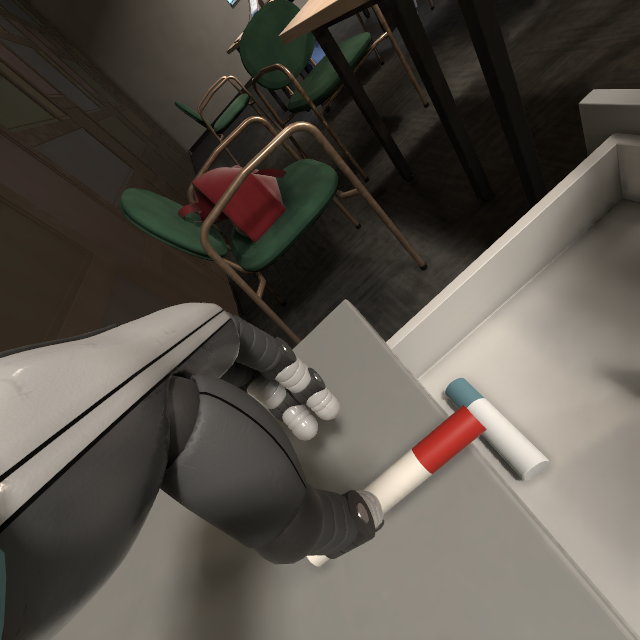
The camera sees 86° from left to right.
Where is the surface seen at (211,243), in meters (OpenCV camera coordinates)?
(-0.321, -0.227, 1.018)

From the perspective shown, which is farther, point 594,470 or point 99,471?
point 594,470

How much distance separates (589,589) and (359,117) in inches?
104.14

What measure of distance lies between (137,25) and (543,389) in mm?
7809

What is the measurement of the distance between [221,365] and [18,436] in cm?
6.3

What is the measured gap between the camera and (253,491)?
83 mm

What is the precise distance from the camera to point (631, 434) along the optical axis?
254 millimetres

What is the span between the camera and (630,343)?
28.3 centimetres

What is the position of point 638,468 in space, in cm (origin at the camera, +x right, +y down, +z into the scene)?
(22.5, 10.5, 24.3)

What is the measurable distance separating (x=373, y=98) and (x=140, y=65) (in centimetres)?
562.2

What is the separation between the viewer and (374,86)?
2.45 m

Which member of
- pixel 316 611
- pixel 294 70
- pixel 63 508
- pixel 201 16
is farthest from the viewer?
pixel 201 16

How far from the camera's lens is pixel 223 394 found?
85 millimetres

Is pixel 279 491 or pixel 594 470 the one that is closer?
pixel 279 491

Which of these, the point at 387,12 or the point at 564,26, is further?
the point at 387,12

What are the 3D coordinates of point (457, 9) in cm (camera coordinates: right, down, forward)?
(89.4, -201.8, 223.4)

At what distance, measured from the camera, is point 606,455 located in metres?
0.26

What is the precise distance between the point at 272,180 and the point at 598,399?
100.8 cm

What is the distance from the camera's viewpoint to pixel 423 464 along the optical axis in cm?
19.9

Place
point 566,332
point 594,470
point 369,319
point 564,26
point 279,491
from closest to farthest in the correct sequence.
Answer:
point 279,491, point 594,470, point 566,332, point 369,319, point 564,26

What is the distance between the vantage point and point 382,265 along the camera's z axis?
137.8cm

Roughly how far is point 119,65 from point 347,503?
25.724 ft

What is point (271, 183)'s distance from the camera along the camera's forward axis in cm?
105.9
